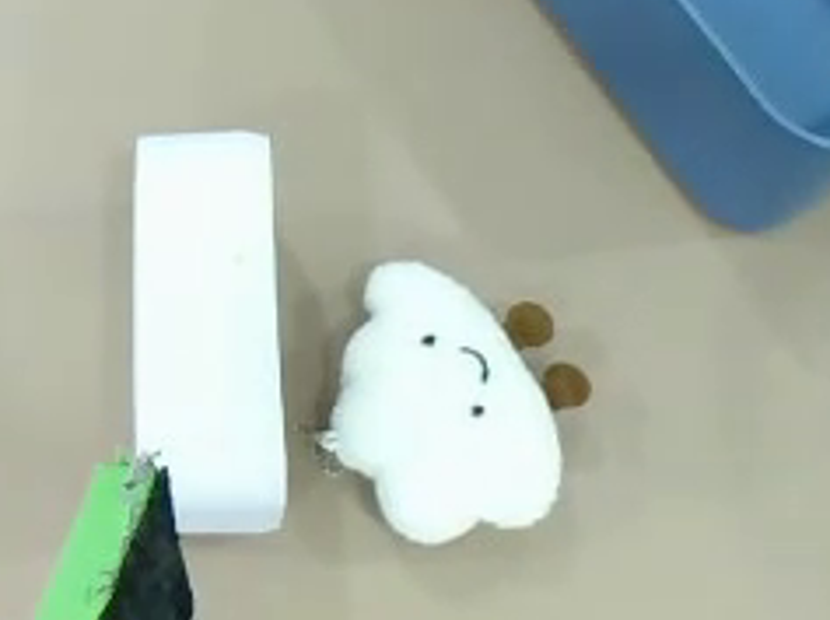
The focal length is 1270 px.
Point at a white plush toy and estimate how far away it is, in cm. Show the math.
Position in the image: (443, 415)
Edges: (360, 329), (533, 522)
Apparent size = √((533 - 360)² + (522 - 329)²) = 259 px
Real size ≈ 9.3 cm
Distance = focal length · real size / apparent size = 1270 · 9.3 / 259 = 45.6 cm
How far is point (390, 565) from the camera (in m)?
0.447
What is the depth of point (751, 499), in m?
0.492
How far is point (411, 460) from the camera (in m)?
0.430
